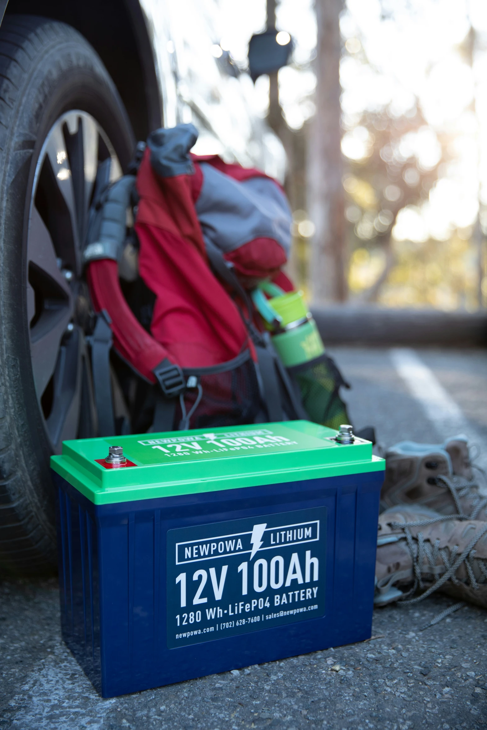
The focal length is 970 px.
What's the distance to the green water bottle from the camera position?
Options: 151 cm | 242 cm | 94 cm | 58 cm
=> 151 cm
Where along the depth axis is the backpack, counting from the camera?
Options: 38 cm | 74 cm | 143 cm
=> 143 cm
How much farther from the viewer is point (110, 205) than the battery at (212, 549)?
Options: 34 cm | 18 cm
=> 34 cm
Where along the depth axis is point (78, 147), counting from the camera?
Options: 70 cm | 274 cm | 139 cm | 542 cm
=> 139 cm
